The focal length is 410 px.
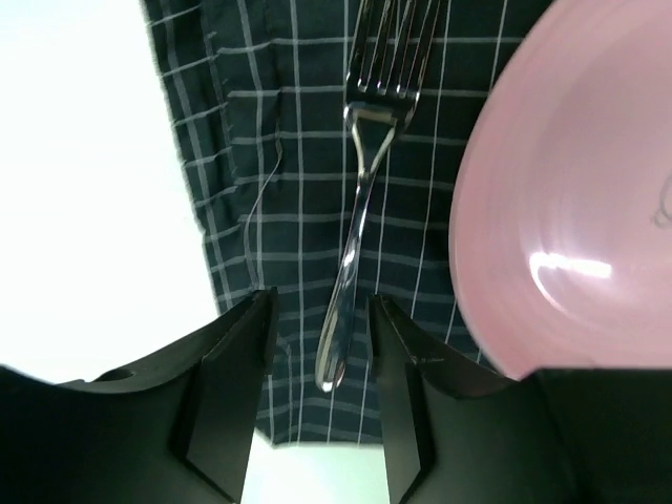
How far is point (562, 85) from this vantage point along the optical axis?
131 mm

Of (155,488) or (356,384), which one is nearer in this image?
(155,488)

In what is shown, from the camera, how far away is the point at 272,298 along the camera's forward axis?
151 mm

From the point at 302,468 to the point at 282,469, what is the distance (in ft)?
0.045

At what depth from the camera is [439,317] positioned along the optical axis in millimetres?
182

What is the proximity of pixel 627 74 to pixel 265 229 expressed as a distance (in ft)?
0.447

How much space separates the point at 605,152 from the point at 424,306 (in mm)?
88

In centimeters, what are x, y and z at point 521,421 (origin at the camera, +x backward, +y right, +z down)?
(-3.6, 1.6, 1.5)

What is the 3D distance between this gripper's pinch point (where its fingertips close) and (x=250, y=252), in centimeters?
4.2

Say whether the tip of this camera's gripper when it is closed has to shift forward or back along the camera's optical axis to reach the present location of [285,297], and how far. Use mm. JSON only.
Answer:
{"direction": "forward", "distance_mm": 33}

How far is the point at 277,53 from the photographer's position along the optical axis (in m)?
0.136

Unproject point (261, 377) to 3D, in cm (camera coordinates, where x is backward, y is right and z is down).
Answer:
(-13.7, -2.5, 4.0)

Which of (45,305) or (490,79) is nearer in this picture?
(490,79)

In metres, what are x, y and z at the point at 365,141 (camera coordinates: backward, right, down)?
(-0.150, 0.011, -0.042)

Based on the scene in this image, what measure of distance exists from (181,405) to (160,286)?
144 mm

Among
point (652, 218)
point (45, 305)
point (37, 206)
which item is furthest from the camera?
point (45, 305)

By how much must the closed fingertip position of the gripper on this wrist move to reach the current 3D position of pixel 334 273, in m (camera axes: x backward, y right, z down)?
(-0.027, 0.005, -0.009)

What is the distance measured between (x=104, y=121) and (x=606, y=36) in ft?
0.587

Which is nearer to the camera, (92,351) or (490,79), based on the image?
(490,79)

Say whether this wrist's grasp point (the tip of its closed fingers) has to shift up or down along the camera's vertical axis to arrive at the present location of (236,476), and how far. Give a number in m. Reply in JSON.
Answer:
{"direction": "down", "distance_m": 0.041}

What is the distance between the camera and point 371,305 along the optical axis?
162 mm

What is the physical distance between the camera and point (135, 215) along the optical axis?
0.183m

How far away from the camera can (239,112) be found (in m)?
0.148

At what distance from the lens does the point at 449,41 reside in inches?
5.22

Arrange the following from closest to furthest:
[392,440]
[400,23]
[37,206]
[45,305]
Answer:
1. [392,440]
2. [400,23]
3. [37,206]
4. [45,305]

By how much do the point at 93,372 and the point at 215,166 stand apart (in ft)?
0.519

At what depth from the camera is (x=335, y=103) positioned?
0.473 ft
